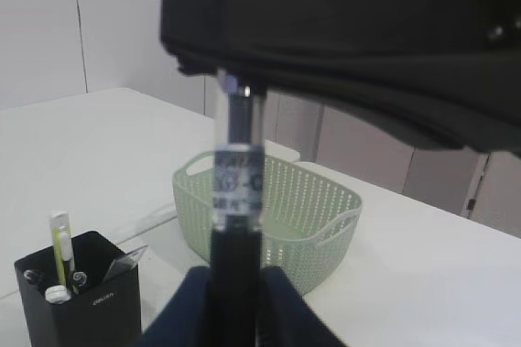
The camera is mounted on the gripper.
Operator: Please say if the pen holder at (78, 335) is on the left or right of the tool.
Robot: left
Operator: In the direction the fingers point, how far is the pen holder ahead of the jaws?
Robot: 182 millimeters
